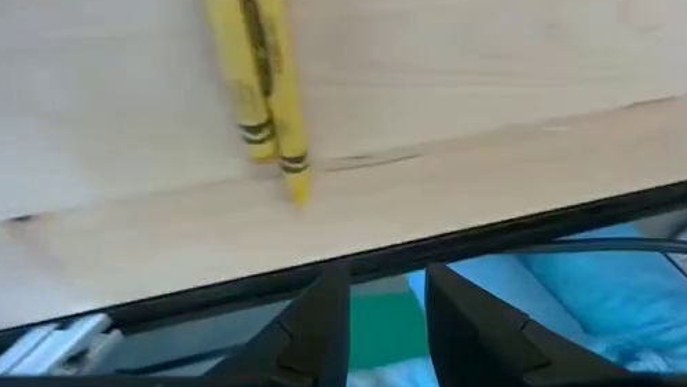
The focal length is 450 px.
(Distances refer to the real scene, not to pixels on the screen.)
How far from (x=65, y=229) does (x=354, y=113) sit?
0.321ft

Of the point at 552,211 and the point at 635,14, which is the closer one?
the point at 635,14

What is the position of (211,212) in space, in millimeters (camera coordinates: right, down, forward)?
(-44, 7, 149)

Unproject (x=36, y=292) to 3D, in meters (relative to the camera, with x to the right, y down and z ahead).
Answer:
(-0.109, 0.035, 0.157)

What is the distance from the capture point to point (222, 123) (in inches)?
5.00

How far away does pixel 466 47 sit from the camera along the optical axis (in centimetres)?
12.8

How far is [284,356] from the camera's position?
62mm

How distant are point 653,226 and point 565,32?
0.424ft

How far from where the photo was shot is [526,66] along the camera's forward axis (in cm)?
13.7

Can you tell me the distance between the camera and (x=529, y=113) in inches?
5.92

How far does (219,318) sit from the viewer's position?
0.624 feet

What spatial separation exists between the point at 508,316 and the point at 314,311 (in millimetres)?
33

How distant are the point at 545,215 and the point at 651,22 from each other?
8.5 cm

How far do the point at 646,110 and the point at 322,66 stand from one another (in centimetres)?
12.3

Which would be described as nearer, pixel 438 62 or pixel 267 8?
pixel 267 8

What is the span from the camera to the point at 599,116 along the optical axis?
159 mm

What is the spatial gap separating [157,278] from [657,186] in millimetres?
216

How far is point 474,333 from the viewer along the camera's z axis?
0.073m

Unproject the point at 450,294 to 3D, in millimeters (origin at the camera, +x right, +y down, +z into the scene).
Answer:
(21, 20, 86)

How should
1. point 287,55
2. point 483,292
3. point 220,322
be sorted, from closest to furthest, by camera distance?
point 483,292, point 287,55, point 220,322

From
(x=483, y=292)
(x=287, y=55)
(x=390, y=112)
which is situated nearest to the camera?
(x=483, y=292)

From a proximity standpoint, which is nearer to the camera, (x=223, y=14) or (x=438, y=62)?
(x=223, y=14)

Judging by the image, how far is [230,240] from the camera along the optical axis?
0.528ft
